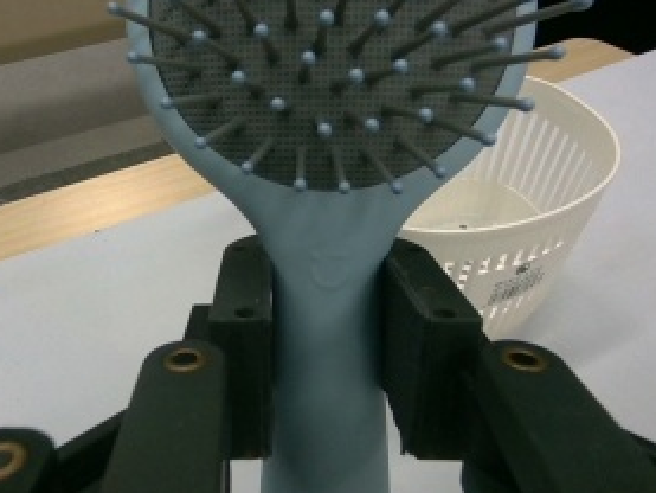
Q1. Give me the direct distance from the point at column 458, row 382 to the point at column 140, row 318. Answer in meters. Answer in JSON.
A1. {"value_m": 0.263}

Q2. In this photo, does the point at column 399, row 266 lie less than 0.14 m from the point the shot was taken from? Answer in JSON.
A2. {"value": true}

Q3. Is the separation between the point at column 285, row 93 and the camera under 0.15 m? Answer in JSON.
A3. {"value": true}

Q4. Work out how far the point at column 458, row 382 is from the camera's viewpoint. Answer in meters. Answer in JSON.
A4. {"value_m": 0.079}

